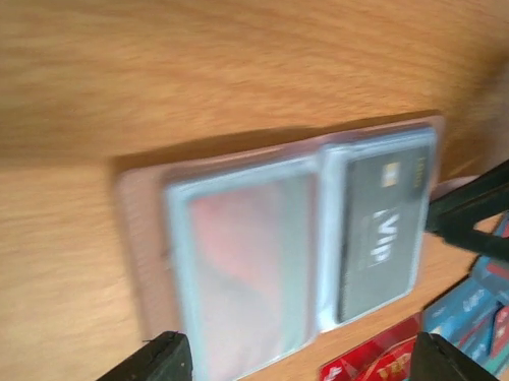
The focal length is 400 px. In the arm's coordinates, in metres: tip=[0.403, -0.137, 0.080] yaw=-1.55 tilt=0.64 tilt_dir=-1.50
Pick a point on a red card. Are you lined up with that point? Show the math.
Red card: at (358, 376)
Where the gripper would land if lowered straight down: (201, 253)
Gap right in the image ≈ 0.095 m
Gap up in the image ≈ -0.124 m
Image right, in the arm's axes = (cos(yaw), sin(yaw)) = (cos(-1.55), sin(-1.55)) = (0.021, -1.000)
Image up, in the arm's axes = (-sin(yaw), cos(yaw)) = (1.000, 0.021)
Move = gap right × image right + gap up × image up = 0.095 × (0.021, -1.000) + (-0.124) × (1.000, 0.021) = (-0.122, -0.098) m
Target = tip + move = (0.403, -0.137) + (-0.122, -0.098) = (0.281, -0.235) m
Length of the move = √((-0.122)² + (-0.098)²) = 0.156 m
Lined up (within 0.02 m)? 0.156 ≥ 0.02, so no
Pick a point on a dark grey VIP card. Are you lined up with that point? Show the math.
Dark grey VIP card: at (386, 183)
Where the gripper would land if lowered straight down: (201, 253)
Gap right in the image ≈ 0.090 m
Gap up in the image ≈ 0.008 m
Image right, in the arm's axes = (cos(yaw), sin(yaw)) = (cos(-1.55), sin(-1.55)) = (0.021, -1.000)
Image up, in the arm's axes = (-sin(yaw), cos(yaw)) = (1.000, 0.021)
Move = gap right × image right + gap up × image up = 0.090 × (0.021, -1.000) + 0.008 × (1.000, 0.021) = (0.010, -0.090) m
Target = tip + move = (0.403, -0.137) + (0.010, -0.090) = (0.413, -0.227) m
Length of the move = √(0.010² + (-0.090)²) = 0.091 m
Lined up (within 0.02 m)? 0.091 ≥ 0.02, so no
